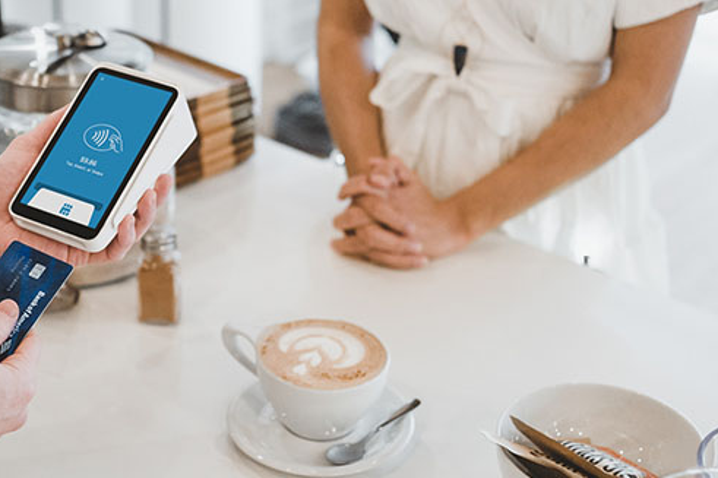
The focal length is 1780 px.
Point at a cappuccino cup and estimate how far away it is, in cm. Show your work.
Pixel: (315, 373)
Edge pixels: (221, 338), (382, 395)
Size in pixels = √((382 - 221)² + (395 - 338)²) = 171 px
True size ≈ 12.8 cm
Depth = focal length × true size / size in pixels = 1780 × 12.8 / 171 = 133.2 cm
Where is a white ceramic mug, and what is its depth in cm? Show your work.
Pixel: (304, 399)
Edge pixels: (221, 339), (361, 418)
Size in pixels = √((361 - 221)² + (418 - 339)²) = 161 px
True size ≈ 11.9 cm
Depth = focal length × true size / size in pixels = 1780 × 11.9 / 161 = 131.6 cm
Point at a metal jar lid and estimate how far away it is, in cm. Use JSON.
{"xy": [54, 63], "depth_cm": 155.9}
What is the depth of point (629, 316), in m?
1.509
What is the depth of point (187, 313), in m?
1.525
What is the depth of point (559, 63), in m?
1.678
